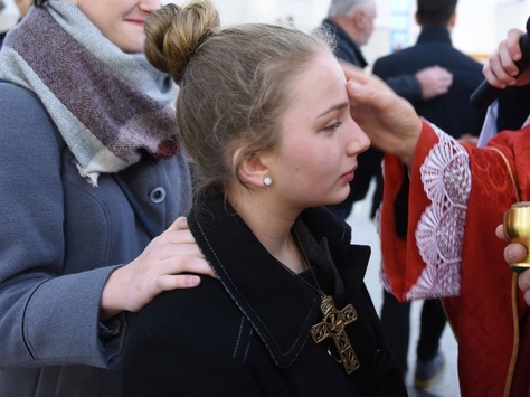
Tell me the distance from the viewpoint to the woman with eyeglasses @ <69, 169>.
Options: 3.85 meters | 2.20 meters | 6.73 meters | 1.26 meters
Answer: 1.26 meters
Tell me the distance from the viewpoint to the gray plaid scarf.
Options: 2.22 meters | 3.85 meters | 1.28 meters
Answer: 1.28 meters
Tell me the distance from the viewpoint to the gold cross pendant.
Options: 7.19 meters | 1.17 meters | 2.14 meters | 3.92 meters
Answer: 1.17 meters
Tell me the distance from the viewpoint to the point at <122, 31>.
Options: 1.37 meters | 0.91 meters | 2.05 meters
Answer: 1.37 meters
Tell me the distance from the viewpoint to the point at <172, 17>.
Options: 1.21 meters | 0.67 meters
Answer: 1.21 meters
